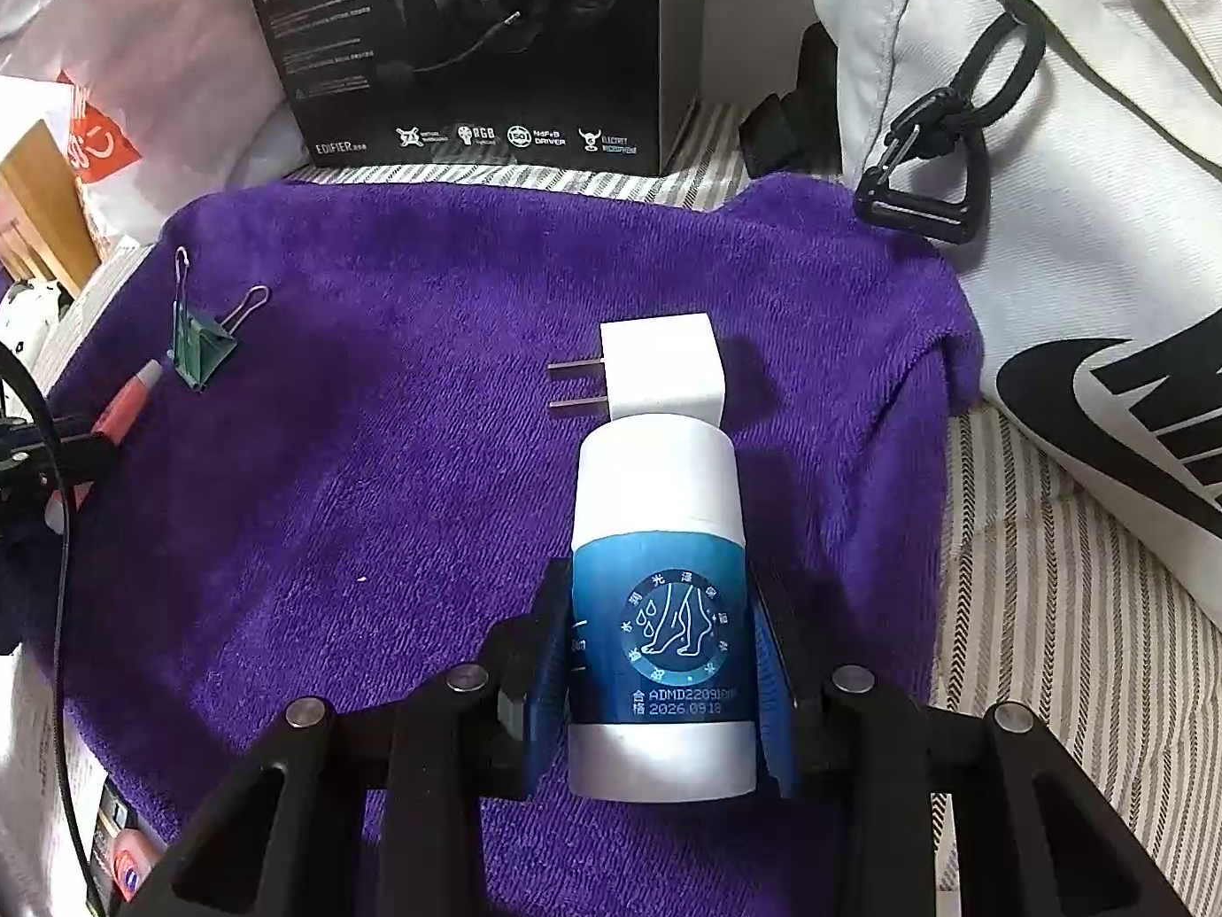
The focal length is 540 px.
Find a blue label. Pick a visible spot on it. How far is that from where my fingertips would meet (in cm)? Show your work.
Where the fingertips would meet: at (664, 584), depth ≈ 12.9 cm
Blue label: at (661, 639), depth ≈ 8.7 cm
Forward = object depth - fingertip depth = 8.7 - 12.9 = -4.2 cm
Right of the fingertips ≈ -0.1 cm
Down from the fingertips ≈ -0.2 cm
Total distance = √(forward² + right² + down²) = √((-4.2)² + (-0.1)² + (-0.2)²) = 4.2 cm
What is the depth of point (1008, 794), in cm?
4.7
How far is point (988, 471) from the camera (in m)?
0.147
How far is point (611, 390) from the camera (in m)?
0.127
